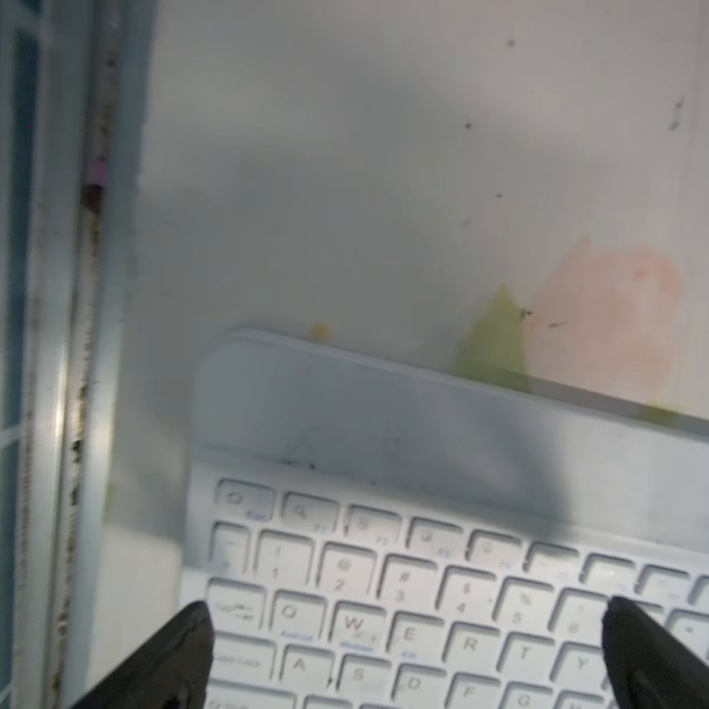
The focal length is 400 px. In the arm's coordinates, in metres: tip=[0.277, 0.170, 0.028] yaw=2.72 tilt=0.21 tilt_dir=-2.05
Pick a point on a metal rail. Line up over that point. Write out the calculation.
Metal rail: pixel (73, 368)
Where the gripper would land: (407, 550)
Error right in the picture ≈ -0.126 m
Error up in the picture ≈ 0.039 m
Picture right, in the arm's axes = (cos(yaw), sin(yaw)) = (cos(2.72), sin(2.72)) = (-0.912, 0.409)
Picture up, in the arm's axes = (-sin(yaw), cos(yaw)) = (-0.409, -0.912)
Move = error right × picture right + error up × picture up = -0.126 × (-0.912, 0.409) + 0.039 × (-0.409, -0.912) = (0.099, -0.087) m
Goal = tip + move = (0.277, 0.170) + (0.099, -0.087) = (0.376, 0.083) m
Length of the move = √(0.099² + (-0.087)²) = 0.132 m
Lined up to begin with (within 0.02 m)? 0.132 ≥ 0.02, so no
